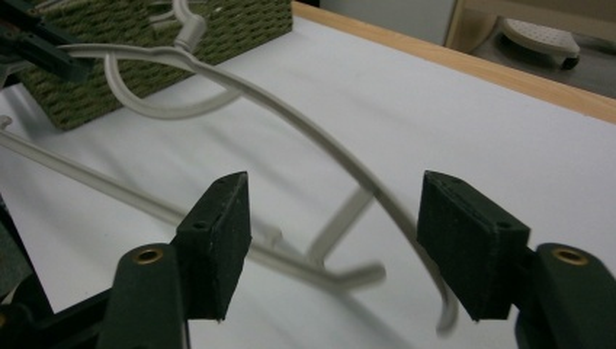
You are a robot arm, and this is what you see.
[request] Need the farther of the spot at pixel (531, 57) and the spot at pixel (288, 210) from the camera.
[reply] the spot at pixel (531, 57)
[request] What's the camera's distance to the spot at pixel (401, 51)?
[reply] around 468 millimeters
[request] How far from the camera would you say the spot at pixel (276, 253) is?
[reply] around 250 millimeters
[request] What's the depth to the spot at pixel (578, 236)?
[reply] around 248 millimeters
